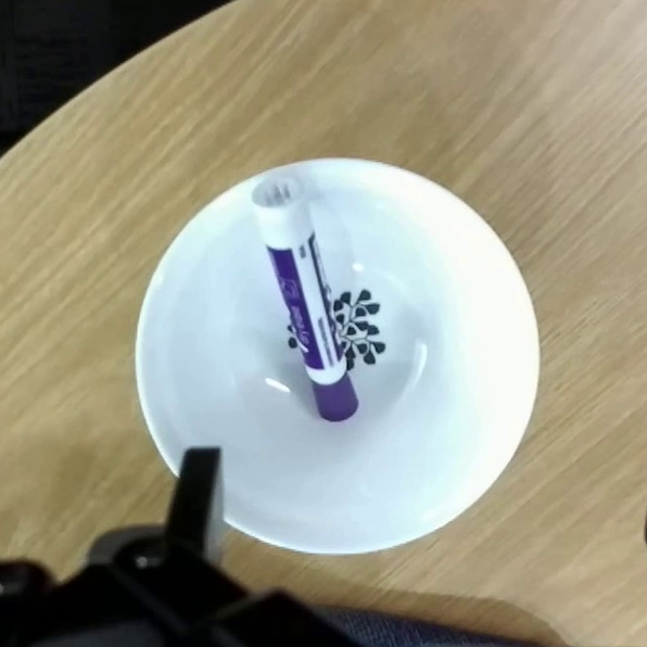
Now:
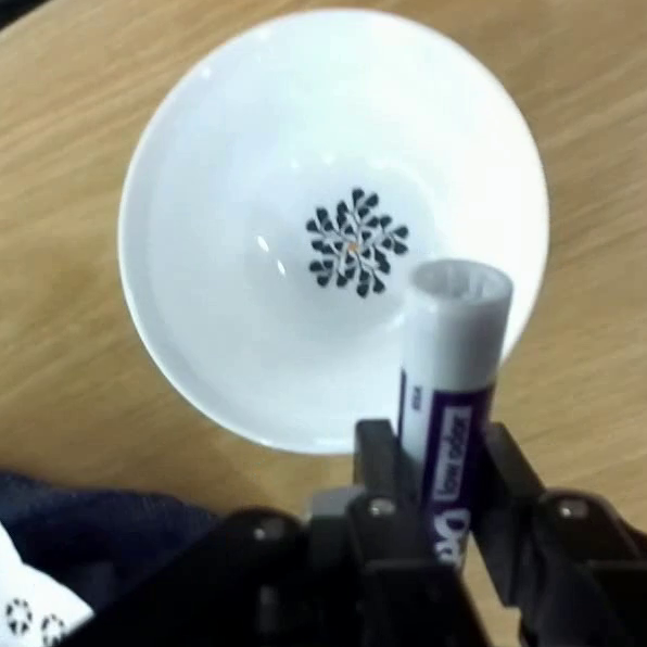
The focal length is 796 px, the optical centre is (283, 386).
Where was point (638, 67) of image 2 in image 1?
[504, 103]
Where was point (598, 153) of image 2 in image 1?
[498, 186]
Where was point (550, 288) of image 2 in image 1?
hidden
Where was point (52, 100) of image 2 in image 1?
out of view
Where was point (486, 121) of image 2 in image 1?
[411, 218]
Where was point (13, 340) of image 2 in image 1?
[39, 535]
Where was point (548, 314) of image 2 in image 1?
hidden
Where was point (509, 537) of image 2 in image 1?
on the gripper
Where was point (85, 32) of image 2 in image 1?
out of view
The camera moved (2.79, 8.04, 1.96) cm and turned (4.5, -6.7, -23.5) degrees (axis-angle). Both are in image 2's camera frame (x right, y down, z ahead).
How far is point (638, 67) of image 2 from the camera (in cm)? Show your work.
Same point in image 1: (504, 103)
Lens distortion: small
Corrected for the turn = (504, 103) rotated by (-4.5, 6.7, 23.5) degrees = (686, 291)
Shift in y = 291 - 67 = 224 px
Pixels from centre = 291 - 386 = -95 px
Depth = (focal length * move down - pixels from centre * move ahead) / shift = (796 * 8.04 - (-95) * 1.96) / 224 = (6399.84 - (-186.2)) / 224 = 6586.04 / 224 = 29.4 cm
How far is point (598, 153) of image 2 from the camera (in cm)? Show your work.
Same point in image 1: (498, 186)
Lens distortion: small
Corrected for the turn = (498, 186) rotated by (-4.5, 6.7, 23.5) degrees = (648, 366)
Shift in y = 366 - 153 = 213 px
Pixels from centre = 366 - 386 = -20 px
Depth = (focal length * move down - pixels from centre * move ahead) / shift = (796 * 8.04 - (-20) * 1.96) / 213 = (6399.84 - (-39.2)) / 213 = 6439.04 / 213 = 30.2 cm
